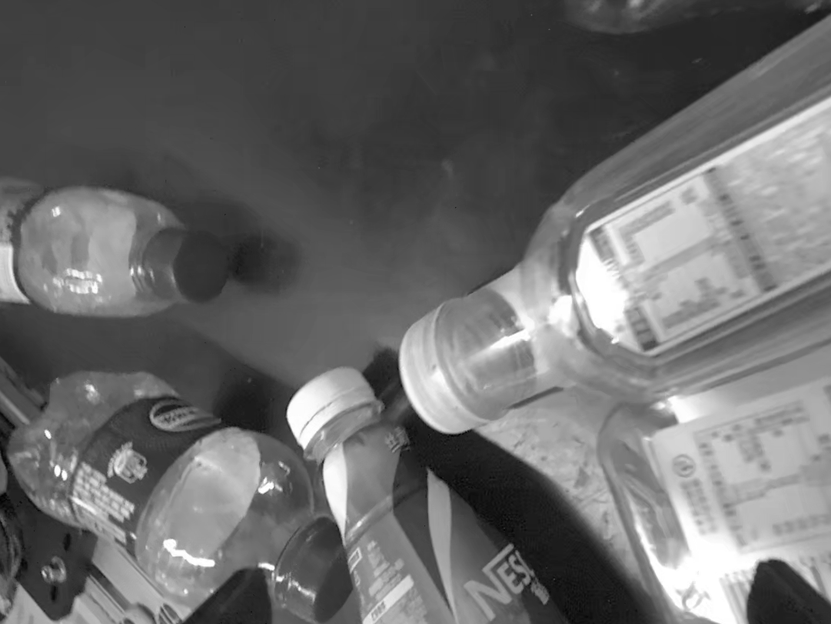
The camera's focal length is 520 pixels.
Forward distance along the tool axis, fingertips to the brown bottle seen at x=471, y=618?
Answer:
Approx. 3.6 centimeters
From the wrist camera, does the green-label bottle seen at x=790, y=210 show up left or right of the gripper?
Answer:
Right
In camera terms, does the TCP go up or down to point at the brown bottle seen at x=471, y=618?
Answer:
Down
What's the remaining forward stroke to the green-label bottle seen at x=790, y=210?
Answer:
Approx. 3.7 centimeters
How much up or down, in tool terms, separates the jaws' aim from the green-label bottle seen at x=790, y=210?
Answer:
5.6 centimeters up
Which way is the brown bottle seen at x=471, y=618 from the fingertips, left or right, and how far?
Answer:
0.5 centimeters to the left
